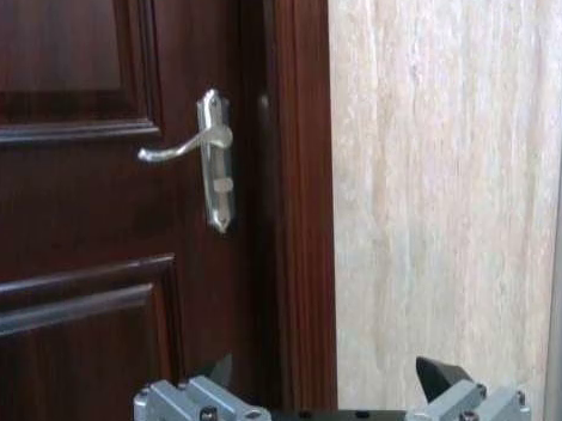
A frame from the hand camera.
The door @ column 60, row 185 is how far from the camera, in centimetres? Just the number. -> 50.8
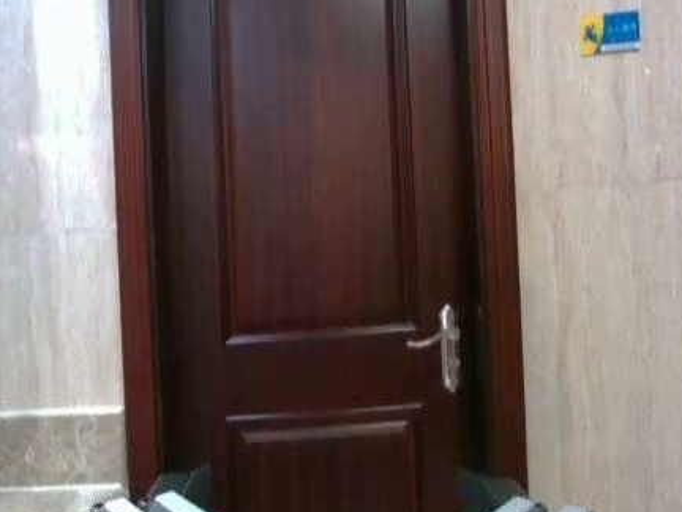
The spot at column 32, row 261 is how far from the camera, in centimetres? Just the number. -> 108.6
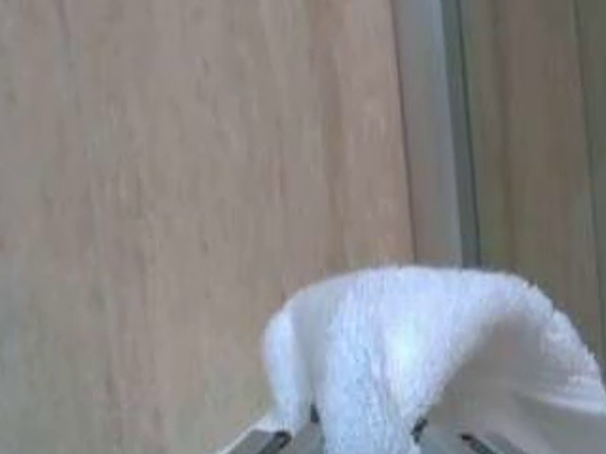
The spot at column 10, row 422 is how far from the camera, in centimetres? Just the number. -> 24.2
